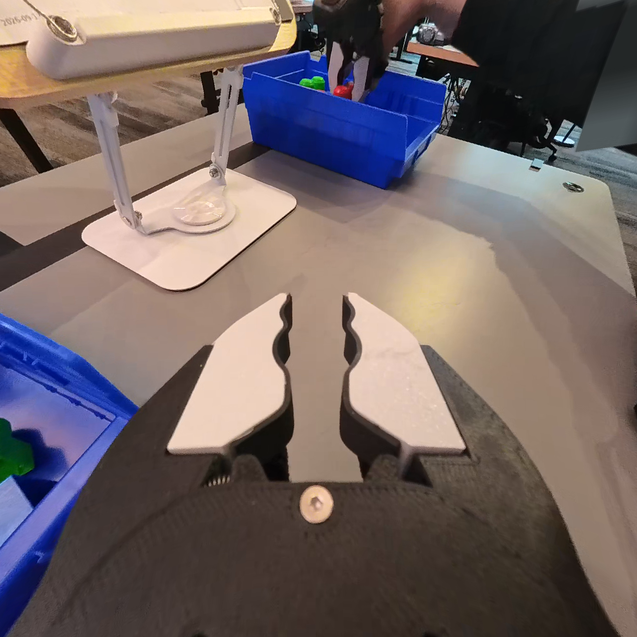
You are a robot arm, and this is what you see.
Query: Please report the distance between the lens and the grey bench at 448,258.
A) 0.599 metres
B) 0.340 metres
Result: B)
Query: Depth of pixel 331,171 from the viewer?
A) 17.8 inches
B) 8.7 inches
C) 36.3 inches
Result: A)
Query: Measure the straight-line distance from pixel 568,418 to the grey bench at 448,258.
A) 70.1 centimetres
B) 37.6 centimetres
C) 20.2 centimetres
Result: C)
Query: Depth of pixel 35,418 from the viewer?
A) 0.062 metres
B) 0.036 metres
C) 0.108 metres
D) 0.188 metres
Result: D)
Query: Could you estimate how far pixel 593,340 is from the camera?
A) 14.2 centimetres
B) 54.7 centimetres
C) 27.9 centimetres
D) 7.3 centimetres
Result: C)
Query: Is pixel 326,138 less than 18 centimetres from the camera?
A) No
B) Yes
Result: A)
